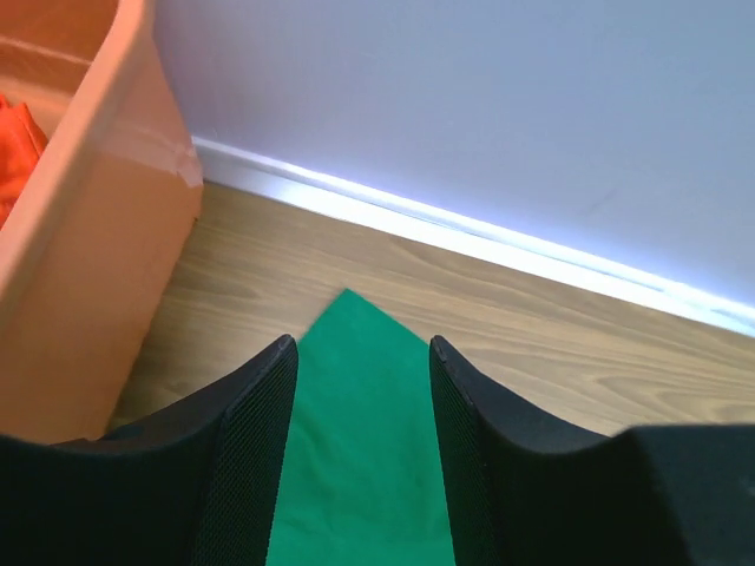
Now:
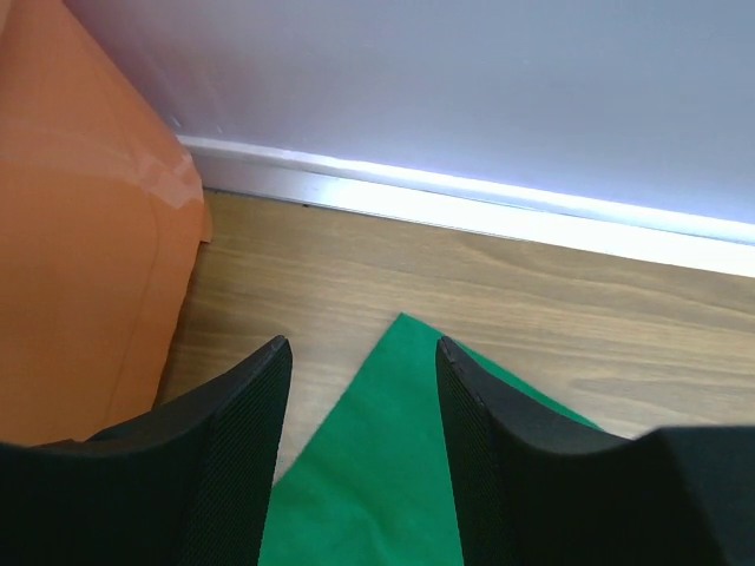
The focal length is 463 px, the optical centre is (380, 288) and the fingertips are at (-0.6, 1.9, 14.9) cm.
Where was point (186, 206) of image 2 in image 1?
[194, 189]
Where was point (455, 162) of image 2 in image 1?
[396, 184]
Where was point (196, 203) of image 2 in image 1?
[199, 188]
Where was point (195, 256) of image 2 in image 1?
[190, 228]
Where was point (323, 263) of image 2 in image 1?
[290, 247]
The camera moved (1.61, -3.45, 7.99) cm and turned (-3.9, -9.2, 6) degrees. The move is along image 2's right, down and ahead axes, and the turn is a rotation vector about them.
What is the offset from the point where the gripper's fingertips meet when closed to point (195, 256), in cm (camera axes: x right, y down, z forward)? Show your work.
In image 1: (190, 228)
Lens distortion: small
With the camera's turn undone = (190, 228) rotated by (3.9, 9.2, -6) degrees = (264, 215)
Disparity in x = 264 - 195 = 69 px
Pixels from centre = 264 - 380 = -116 px
Depth = (focal length × move right - pixels from centre × move ahead) / disparity = (463 × 1.61 - (-116) × 7.99) / 69 = (745.43 - (-926.84)) / 69 = 1672.27 / 69 = 24.2 cm
Right of the camera = (x - centre x) × depth / focal length = (195 - 380) × 24.2 / 463 = -9.7 cm
Down from the camera = (y - centre y) × depth / focal length = (256 - 288) × 24.2 / 463 = -1.7 cm
From the fingertips = (right, down, depth) - fingertips = (-9.7, -1.7, 24.2) - (-0.6, 1.9, 14.9) = (-9.1, -3.6, 9.3) cm
Between the fingers? no
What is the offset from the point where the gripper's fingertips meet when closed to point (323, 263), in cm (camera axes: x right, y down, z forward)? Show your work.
In image 1: (290, 247)
Lens distortion: small
With the camera's turn undone = (290, 247) rotated by (3.9, 9.2, -6) degrees = (360, 222)
Disparity in y = 222 - 263 = -41 px
Pixels from centre = 222 - 288 = -66 px
Depth = (focal length × move down - pixels from centre × move ahead) / disparity = (463 × (-3.45) - (-66) × 7.99) / (-41) = (-1597.35 - (-527.34)) / (-41) = -1070.01 / (-41) = 26.1 cm
Right of the camera = (x - centre x) × depth / focal length = (323 - 380) × 26.1 / 463 = -3.2 cm
Down from the camera = (y - centre y) × depth / focal length = (263 - 288) × 26.1 / 463 = -1.4 cm
From the fingertips = (right, down, depth) - fingertips = (-3.2, -1.4, 26.1) - (-0.6, 1.9, 14.9) = (-2.6, -3.3, 11.2) cm
Between the fingers? no
